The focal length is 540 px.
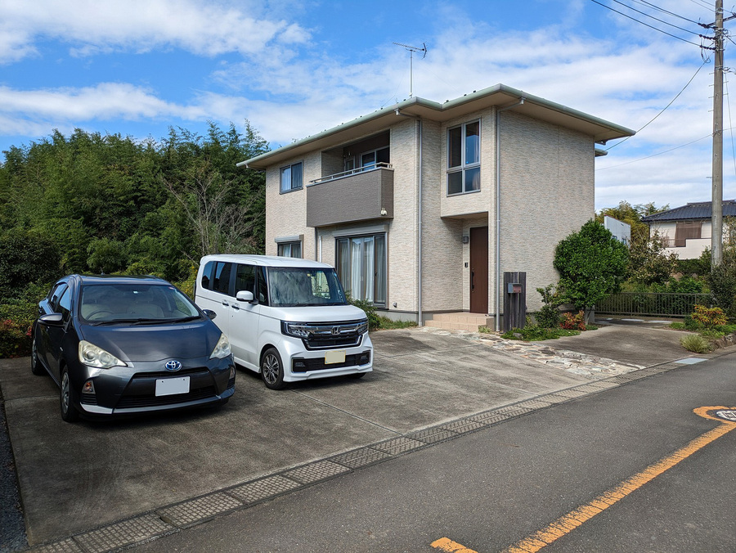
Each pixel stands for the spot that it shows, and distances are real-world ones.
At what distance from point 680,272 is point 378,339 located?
82.4ft

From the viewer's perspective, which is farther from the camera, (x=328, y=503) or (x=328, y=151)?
(x=328, y=151)

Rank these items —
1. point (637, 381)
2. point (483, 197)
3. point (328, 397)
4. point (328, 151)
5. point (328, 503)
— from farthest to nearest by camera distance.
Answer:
point (328, 151) → point (483, 197) → point (637, 381) → point (328, 397) → point (328, 503)

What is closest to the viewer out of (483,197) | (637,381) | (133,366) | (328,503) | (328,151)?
(328,503)

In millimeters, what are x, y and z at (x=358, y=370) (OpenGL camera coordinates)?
(-137, -1361, -7828)

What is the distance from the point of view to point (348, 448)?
518cm

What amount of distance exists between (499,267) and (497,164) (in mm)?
2622

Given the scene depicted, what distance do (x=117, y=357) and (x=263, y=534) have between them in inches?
109

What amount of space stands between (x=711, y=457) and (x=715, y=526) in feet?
5.17

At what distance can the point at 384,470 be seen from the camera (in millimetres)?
4582

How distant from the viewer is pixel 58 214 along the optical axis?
25.2m

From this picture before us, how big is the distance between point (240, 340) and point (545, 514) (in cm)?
556

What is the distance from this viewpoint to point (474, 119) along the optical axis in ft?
46.9

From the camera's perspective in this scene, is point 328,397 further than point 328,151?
No

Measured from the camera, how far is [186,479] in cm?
435

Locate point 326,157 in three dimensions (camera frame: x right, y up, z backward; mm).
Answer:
(-1402, 4039, -18281)

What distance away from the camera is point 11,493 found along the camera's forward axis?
402 centimetres

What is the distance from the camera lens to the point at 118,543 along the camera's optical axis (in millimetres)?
3330

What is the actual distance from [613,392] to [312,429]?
4.59 meters

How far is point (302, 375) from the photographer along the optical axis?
23.9 ft

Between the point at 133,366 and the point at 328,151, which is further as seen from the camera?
the point at 328,151

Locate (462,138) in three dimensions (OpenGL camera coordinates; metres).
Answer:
(2.58, 3.76, -14.71)

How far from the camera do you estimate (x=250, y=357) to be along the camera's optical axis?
26.0 ft
